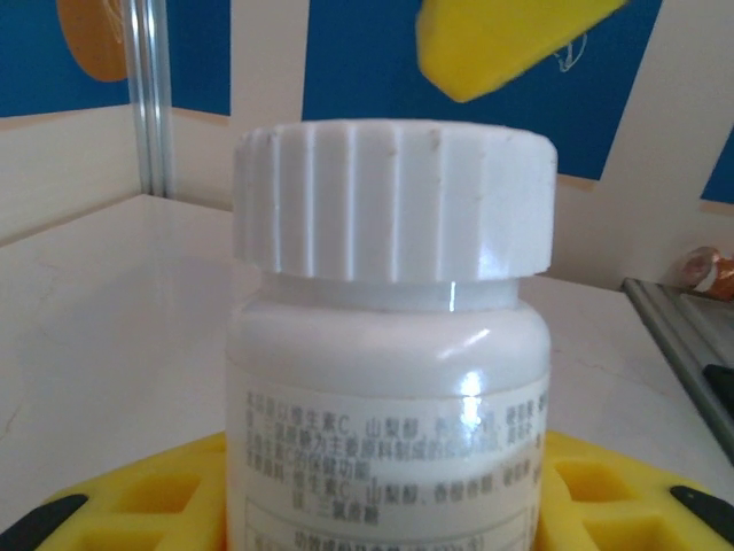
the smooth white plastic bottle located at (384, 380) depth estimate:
0.049 meters
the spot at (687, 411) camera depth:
0.378 meters
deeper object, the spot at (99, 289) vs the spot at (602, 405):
the spot at (99, 289)
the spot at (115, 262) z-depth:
0.486 meters
